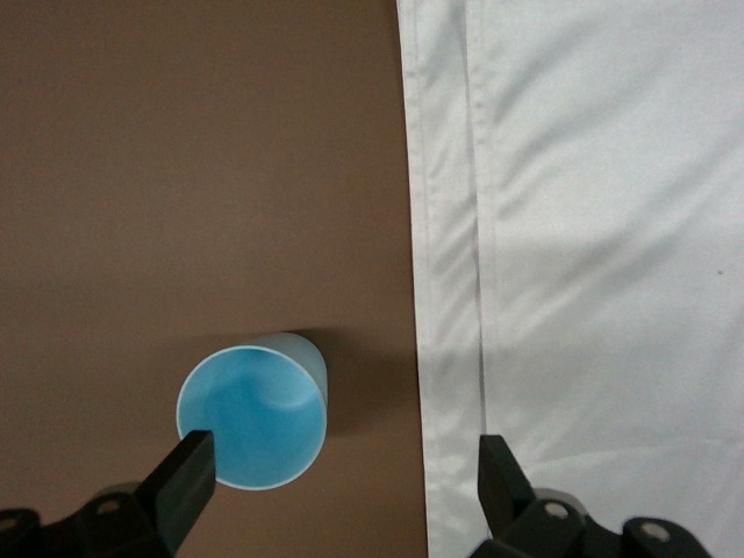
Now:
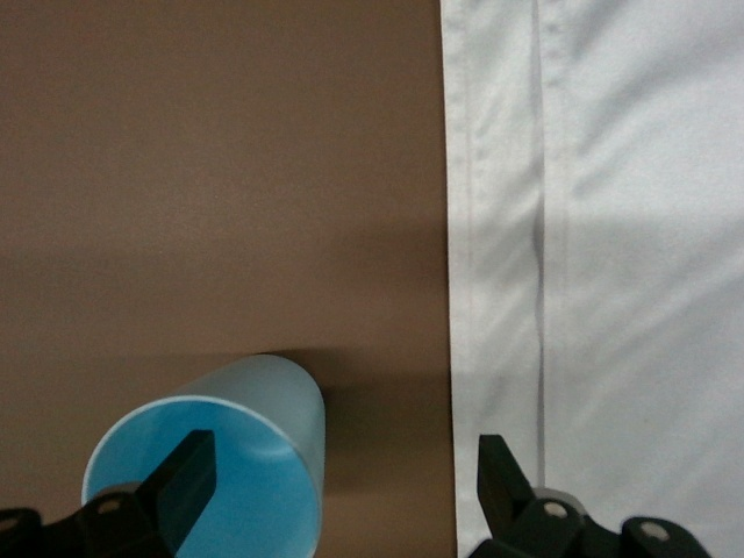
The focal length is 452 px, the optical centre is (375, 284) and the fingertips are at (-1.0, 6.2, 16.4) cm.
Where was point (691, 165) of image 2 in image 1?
[579, 195]
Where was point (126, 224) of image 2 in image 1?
[183, 241]
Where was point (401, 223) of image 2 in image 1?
[379, 238]
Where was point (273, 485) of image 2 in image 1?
[290, 424]
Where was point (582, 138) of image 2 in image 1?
[503, 178]
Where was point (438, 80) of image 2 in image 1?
[403, 139]
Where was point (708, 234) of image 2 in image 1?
[593, 243]
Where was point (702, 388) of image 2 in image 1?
[594, 352]
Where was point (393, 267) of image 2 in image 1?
[374, 269]
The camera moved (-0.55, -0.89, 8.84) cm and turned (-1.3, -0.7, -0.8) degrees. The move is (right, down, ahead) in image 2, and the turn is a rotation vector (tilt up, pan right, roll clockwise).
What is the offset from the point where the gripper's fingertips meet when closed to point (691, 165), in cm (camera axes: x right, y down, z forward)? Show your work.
Same point in image 1: (579, 195)
Lens distortion: small
With the camera's turn undone = (579, 195) rotated by (1.3, 0.7, 0.8) degrees = (588, 187)
Disparity in x = 588 - 691 = -103 px
Pixels from centre = 588 - 375 = 213 px
Depth = (focal length * move right - pixels from centre * move ahead) / disparity = (452 * (-0.55) - 213 * 8.84) / (-103) = (-248.6 - 1882.92) / (-103) = -2131.52 / (-103) = 20.7 cm
Right of the camera = (x - centre x) * depth / focal length = (691 - 375) * 20.7 / 452 = 14.5 cm
Down from the camera = (y - centre y) * depth / focal length = (165 - 284) * 20.7 / 452 = -5.4 cm
From the fingertips = (right, down, depth) - fingertips = (14.5, -5.4, 20.7) - (-1.0, 6.2, 16.4) = (15.5, -11.6, 4.3) cm
Between the fingers? no
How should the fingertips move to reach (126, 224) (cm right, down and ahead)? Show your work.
Same point in image 1: (183, 241)
Lens distortion: small
With the camera's turn undone = (183, 241) rotated by (1.3, 0.7, 0.8) degrees = (190, 228)
Disparity in x = 190 - 126 = 64 px
Pixels from centre = 190 - 375 = -185 px
Depth = (focal length * move right - pixels from centre * move ahead) / disparity = (452 * (-0.55) - (-185) * 8.84) / 64 = (-248.6 - (-1635.4)) / 64 = 1386.8 / 64 = 21.7 cm
Right of the camera = (x - centre x) * depth / focal length = (126 - 375) * 21.7 / 452 = -12.0 cm
Down from the camera = (y - centre y) * depth / focal length = (224 - 284) * 21.7 / 452 = -2.9 cm
From the fingertips = (right, down, depth) - fingertips = (-12.0, -2.9, 21.7) - (-1.0, 6.2, 16.4) = (-11.0, -9.1, 5.3) cm
Between the fingers? no
